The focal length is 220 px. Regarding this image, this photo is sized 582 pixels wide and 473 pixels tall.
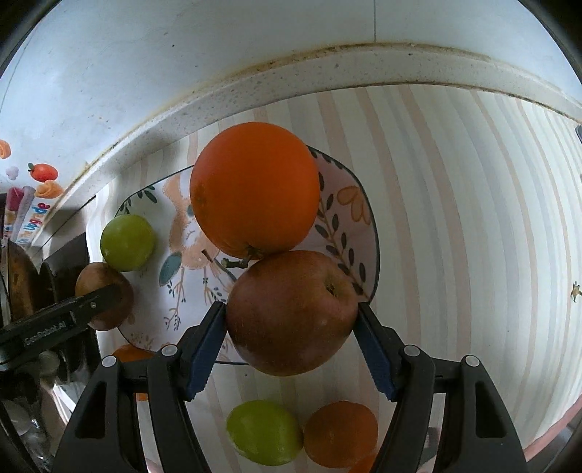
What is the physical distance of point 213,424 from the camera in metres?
0.167

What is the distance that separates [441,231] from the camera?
0.141m

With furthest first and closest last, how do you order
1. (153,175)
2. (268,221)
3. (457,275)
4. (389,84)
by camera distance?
(153,175) > (389,84) > (457,275) > (268,221)

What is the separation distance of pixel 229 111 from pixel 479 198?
0.242m

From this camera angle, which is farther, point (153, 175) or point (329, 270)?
point (153, 175)

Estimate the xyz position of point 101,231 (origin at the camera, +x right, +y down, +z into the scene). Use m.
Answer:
(-0.270, -0.022, 0.236)

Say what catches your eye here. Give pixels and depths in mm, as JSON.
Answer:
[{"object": "large orange", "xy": [254, 189], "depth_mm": 97}, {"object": "green fruit", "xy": [263, 431], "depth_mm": 113}, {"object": "orange fruit", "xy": [340, 433], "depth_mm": 101}, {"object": "reddish-brown apple", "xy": [293, 313], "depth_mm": 90}]

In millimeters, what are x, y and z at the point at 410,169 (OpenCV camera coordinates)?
(94, -61, 151)

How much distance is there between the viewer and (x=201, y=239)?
17.9cm

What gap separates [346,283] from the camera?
0.104 metres

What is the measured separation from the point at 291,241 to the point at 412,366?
78 mm

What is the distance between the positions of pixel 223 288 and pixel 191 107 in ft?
0.565

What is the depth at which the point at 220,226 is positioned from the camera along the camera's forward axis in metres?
0.103

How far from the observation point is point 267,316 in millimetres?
92

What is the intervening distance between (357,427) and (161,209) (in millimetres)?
241

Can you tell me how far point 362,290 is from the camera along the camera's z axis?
12.9 centimetres

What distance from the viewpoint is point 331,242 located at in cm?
15.0

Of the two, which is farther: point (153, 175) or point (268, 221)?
point (153, 175)
